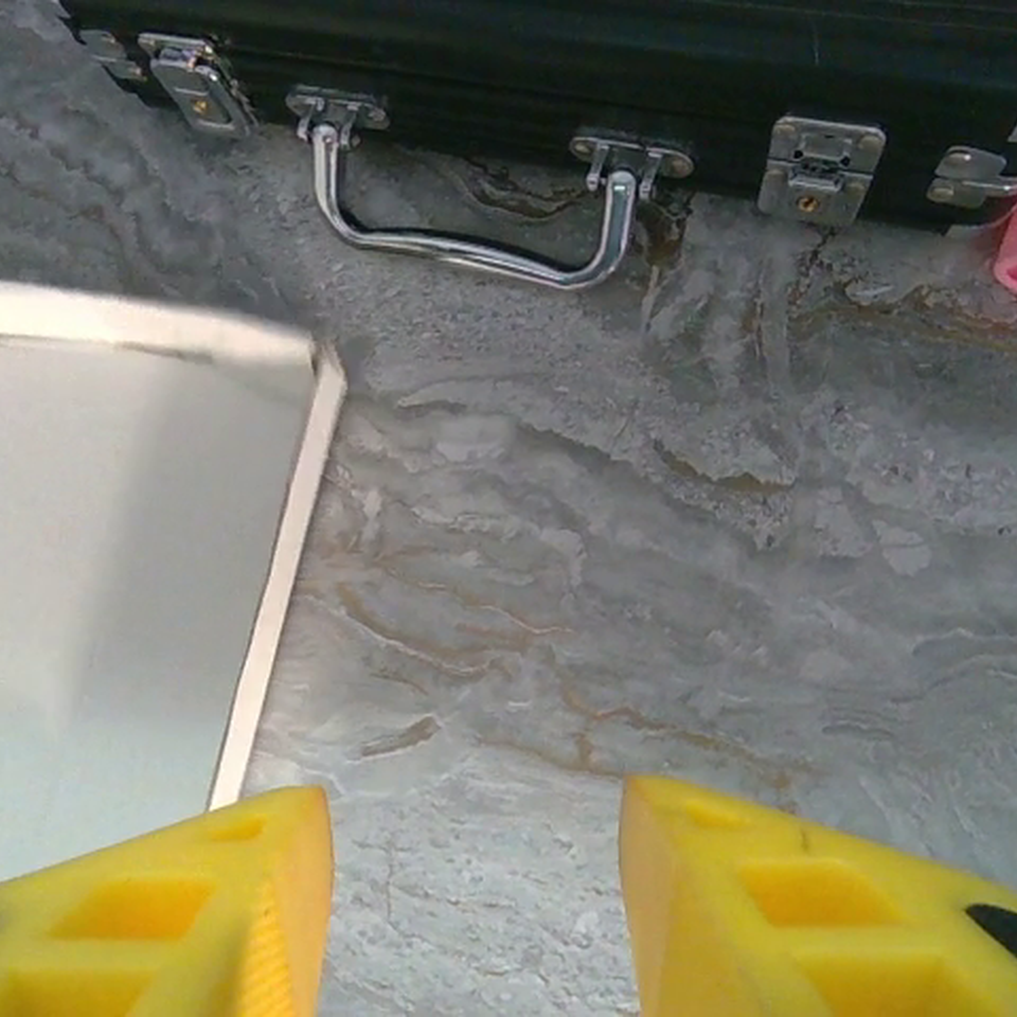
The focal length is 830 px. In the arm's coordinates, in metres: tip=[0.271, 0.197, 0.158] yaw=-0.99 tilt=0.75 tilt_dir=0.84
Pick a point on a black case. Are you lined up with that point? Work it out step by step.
Black case: at (897, 100)
Where the gripper would land if lowered straight down: (601, 776)
Gap right in the picture ~ 0.085 m
Gap up in the picture ~ 0.150 m
Picture right, in the arm's axes = (cos(yaw), sin(yaw)) = (cos(-0.99), sin(-0.99)) = (0.549, -0.836)
Picture up, in the arm's axes = (-sin(yaw), cos(yaw)) = (0.836, 0.549)
Move = gap right * picture right + gap up * picture up = 0.085 * (0.549, -0.836) + 0.150 * (0.836, 0.549) = (0.172, 0.011) m
Target = tip + move = (0.271, 0.197) + (0.172, 0.011) = (0.443, 0.208) m
Length of the move = sqrt(0.172**2 + 0.011**2) = 0.172 m
Lined up (within 0.02 m)? 0.172 >= 0.02, so no
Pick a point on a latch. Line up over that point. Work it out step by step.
Latch: at (821, 159)
Where the gripper would land if lowered straight down: (601, 776)
Gap right in the picture ~ 0.071 m
Gap up in the picture ~ 0.150 m
Picture right, in the arm's axes = (cos(yaw), sin(yaw)) = (cos(-0.99), sin(-0.99)) = (0.549, -0.836)
Picture up, in the arm's axes = (-sin(yaw), cos(yaw)) = (0.836, 0.549)
Move = gap right * picture right + gap up * picture up = 0.071 * (0.549, -0.836) + 0.150 * (0.836, 0.549) = (0.164, 0.023) m
Target = tip + move = (0.271, 0.197) + (0.164, 0.023) = (0.435, 0.220) m
Length of the move = sqrt(0.164**2 + 0.023**2) = 0.166 m
Already lined up (within 0.02 m)? 0.166 >= 0.02, so no
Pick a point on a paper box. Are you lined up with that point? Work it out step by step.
Paper box: at (54, 488)
Where the gripper would land if lowered straight down: (601, 776)
Gap right in the picture ~ -0.179 m
Gap up in the picture ~ 0.097 m
Picture right, in the arm's axes = (cos(yaw), sin(yaw)) = (cos(-0.99), sin(-0.99)) = (0.549, -0.836)
Picture up, in the arm's axes = (-sin(yaw), cos(yaw)) = (0.836, 0.549)
Move = gap right * picture right + gap up * picture up = -0.179 * (0.549, -0.836) + 0.097 * (0.836, 0.549) = (-0.017, 0.203) m
Target = tip + move = (0.271, 0.197) + (-0.017, 0.203) = (0.254, 0.400) m
Length of the move = sqrt((-0.017)**2 + 0.203**2) = 0.204 m
Lined up (within 0.02 m)? 0.204 >= 0.02, so no
